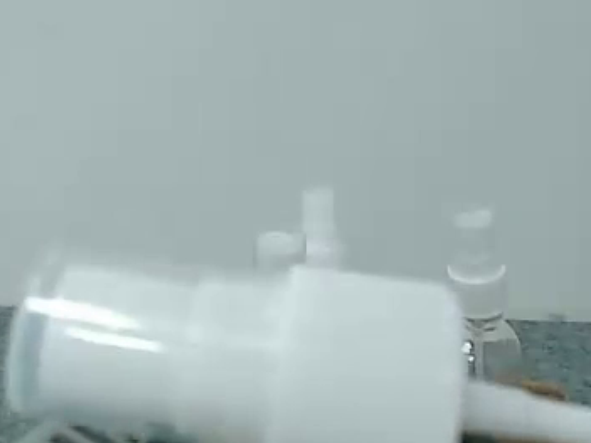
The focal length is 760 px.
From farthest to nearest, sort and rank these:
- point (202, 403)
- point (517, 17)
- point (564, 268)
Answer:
1. point (564, 268)
2. point (517, 17)
3. point (202, 403)

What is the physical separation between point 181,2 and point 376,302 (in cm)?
38.8

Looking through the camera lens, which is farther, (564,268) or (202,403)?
(564,268)

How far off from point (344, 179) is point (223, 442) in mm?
407

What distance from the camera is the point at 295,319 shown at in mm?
83

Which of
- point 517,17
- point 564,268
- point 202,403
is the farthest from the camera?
point 564,268

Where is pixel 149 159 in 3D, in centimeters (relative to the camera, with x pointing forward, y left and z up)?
(47.2, 9.2, 3.9)

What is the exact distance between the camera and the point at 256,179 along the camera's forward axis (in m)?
0.480

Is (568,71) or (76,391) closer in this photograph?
(76,391)

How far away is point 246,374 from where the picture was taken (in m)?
0.079

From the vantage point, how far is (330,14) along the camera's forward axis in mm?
446

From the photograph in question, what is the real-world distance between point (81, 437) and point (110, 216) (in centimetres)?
40.0

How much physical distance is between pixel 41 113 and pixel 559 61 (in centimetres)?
31.6

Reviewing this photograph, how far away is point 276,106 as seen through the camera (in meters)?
0.464

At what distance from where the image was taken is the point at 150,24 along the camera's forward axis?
443 mm

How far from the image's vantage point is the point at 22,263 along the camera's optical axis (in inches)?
19.41

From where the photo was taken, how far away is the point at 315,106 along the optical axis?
18.30 inches

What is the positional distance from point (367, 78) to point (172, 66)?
11.8 centimetres

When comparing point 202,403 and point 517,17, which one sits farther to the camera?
point 517,17

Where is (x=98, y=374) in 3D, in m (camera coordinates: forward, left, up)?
(0.082, 0.021, -0.017)

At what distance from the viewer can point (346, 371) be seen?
79 mm

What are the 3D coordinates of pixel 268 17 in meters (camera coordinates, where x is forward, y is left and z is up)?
(0.445, 0.016, 0.120)

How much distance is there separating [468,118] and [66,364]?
0.419 meters
